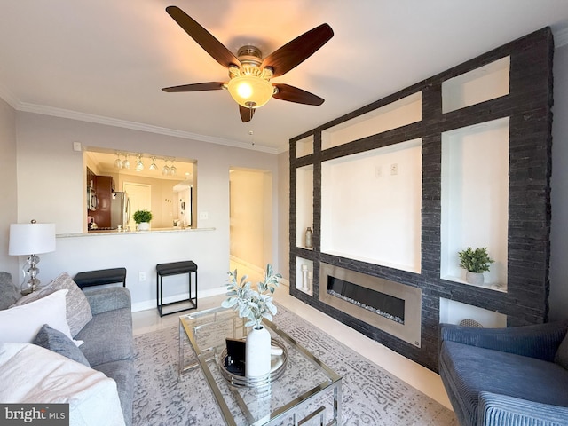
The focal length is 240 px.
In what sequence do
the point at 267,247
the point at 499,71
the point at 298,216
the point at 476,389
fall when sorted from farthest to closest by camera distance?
the point at 267,247, the point at 298,216, the point at 499,71, the point at 476,389

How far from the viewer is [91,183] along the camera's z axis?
480 centimetres

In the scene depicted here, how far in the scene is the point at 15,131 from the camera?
2562 millimetres

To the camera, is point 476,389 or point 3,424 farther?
point 476,389

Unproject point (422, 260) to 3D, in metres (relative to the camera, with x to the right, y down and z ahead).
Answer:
(1.24, 0.43, 2.14)

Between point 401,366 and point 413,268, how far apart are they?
34.3 inches

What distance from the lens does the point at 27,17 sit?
1.41 meters

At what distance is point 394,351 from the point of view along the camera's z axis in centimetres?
235

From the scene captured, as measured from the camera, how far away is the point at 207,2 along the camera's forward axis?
4.32 feet

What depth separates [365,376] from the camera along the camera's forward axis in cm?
193

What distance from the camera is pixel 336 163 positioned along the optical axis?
3.24 m

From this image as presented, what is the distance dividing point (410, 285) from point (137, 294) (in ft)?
11.0

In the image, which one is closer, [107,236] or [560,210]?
[560,210]

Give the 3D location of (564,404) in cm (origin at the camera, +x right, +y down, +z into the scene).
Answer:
(131, 90, 112)

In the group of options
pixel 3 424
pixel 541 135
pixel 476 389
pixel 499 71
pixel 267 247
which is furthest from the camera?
pixel 267 247

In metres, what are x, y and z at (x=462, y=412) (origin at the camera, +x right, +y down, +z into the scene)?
(0.92, 1.02, 1.23)

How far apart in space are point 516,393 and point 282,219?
3.51 metres

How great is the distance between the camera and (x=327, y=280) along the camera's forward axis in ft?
10.3

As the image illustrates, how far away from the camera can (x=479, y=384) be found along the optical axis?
1214 mm

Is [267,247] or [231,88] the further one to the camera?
[267,247]

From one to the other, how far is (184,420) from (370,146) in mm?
2803

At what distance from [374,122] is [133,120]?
297 cm

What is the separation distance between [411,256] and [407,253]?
0.04 meters
